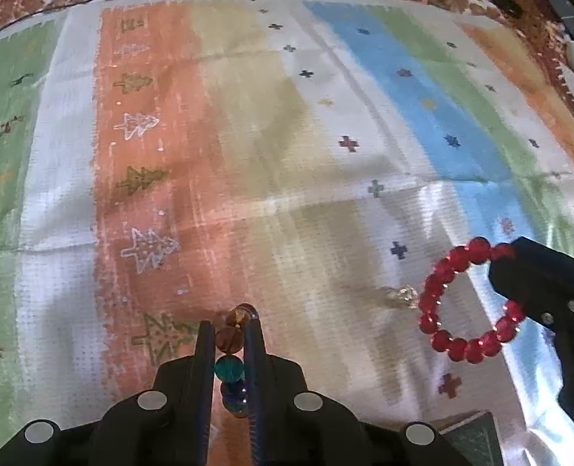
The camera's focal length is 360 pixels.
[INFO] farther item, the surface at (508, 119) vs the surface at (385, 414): The surface at (508, 119)
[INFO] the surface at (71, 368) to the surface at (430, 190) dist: 32.4 centimeters
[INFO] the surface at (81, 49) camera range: 35.5 centimeters
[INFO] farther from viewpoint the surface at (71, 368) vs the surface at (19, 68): The surface at (19, 68)
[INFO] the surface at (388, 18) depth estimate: 53.0 centimeters
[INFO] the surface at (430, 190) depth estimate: 31.7 centimeters
